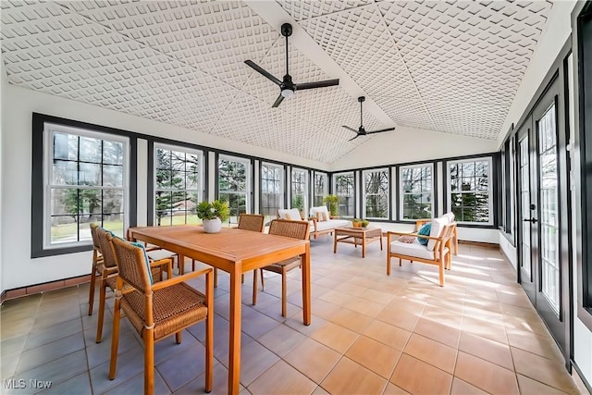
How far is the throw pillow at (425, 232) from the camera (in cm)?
335.5
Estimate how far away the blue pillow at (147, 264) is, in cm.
127.4
